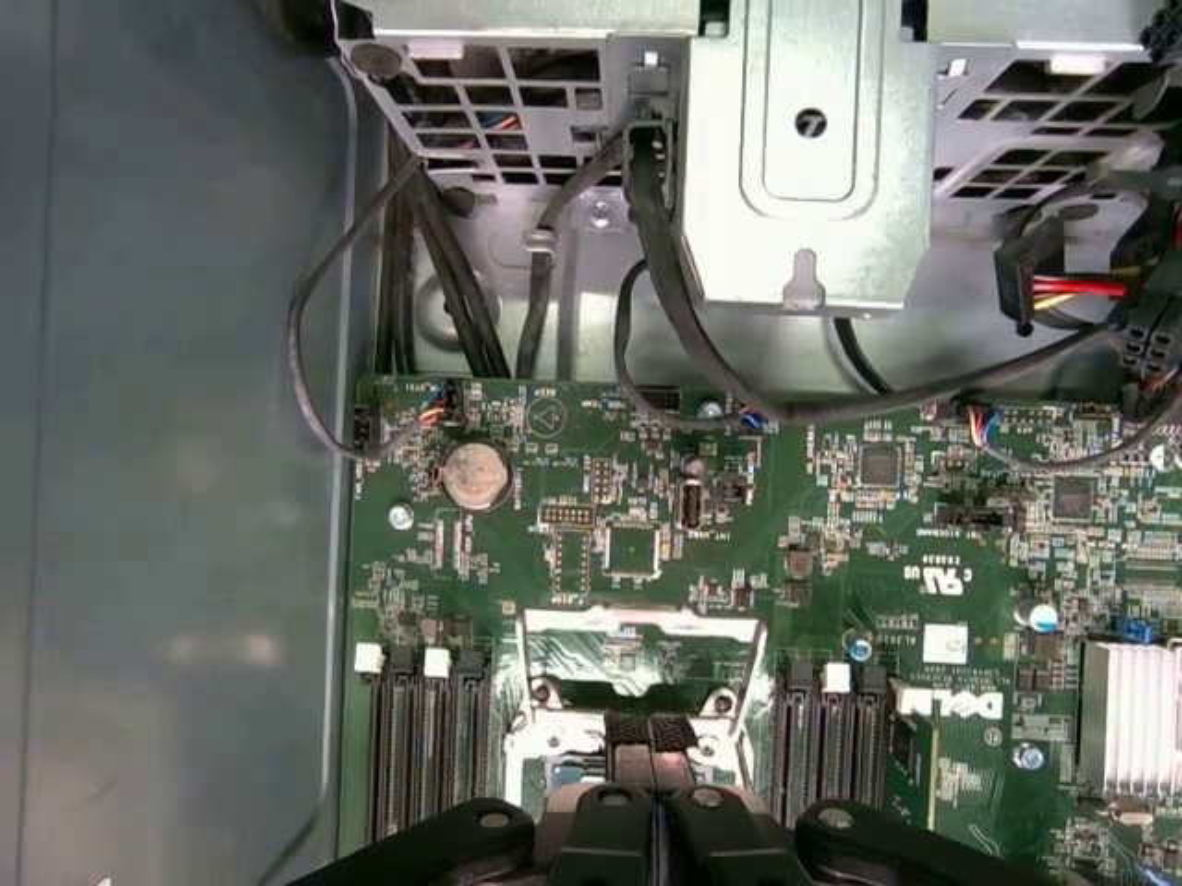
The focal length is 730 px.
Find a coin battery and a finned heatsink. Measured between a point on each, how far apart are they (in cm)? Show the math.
Coin battery: at (475, 473), depth ≈ 22.0 cm
Finned heatsink: at (1127, 709), depth ≈ 20.8 cm
Difference across the image ≈ 20.1 cm
Depth difference = 22.0 − 20.8 = 1.2 cm
Distance = √(difference across the image² + depth difference²) = √(20.1² + 1.2²) = 20.1 cm
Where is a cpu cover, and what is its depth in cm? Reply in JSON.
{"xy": [638, 622], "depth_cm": 22.3}
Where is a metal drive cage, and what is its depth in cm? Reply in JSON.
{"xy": [804, 150], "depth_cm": 14.1}
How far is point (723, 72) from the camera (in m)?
0.142
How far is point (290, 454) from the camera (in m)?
0.193
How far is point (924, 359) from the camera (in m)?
0.234
